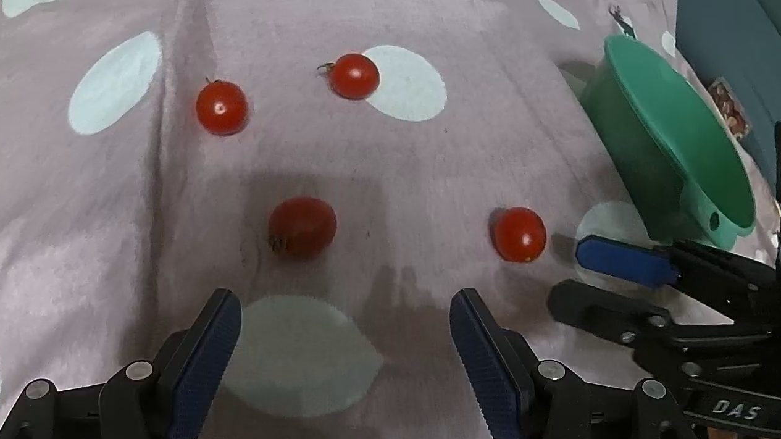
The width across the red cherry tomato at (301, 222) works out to 29 mm.
